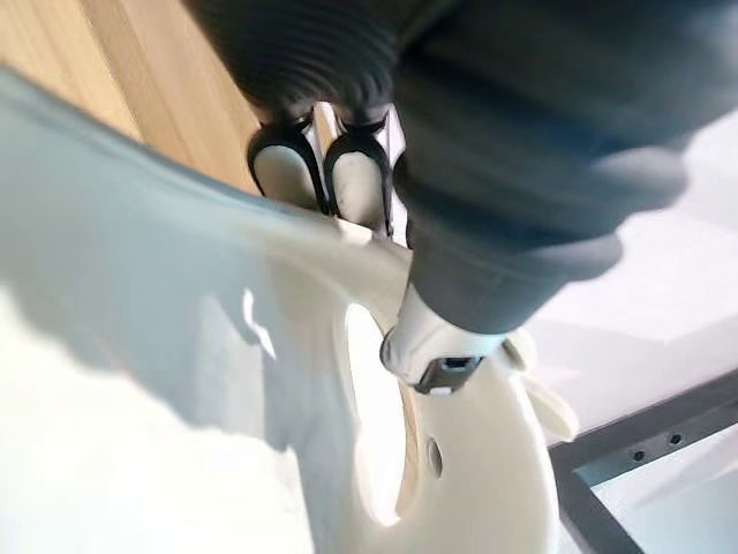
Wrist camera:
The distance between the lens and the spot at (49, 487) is 13.8 cm.
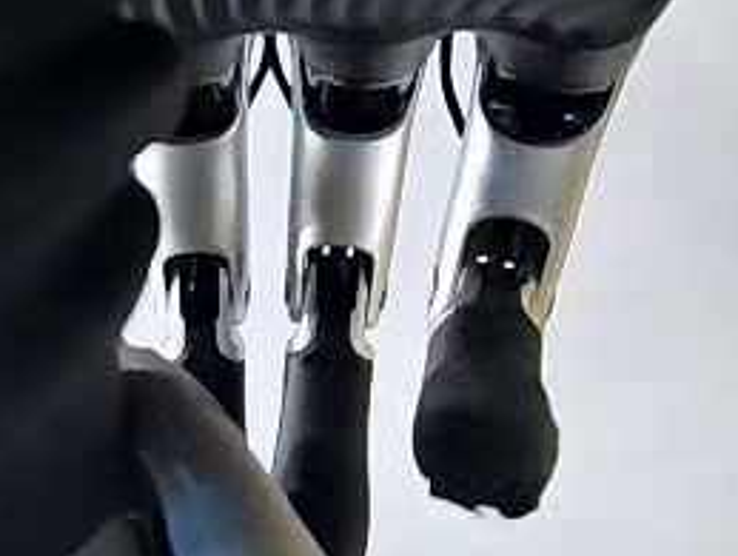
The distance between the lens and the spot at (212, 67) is 8.8 cm.
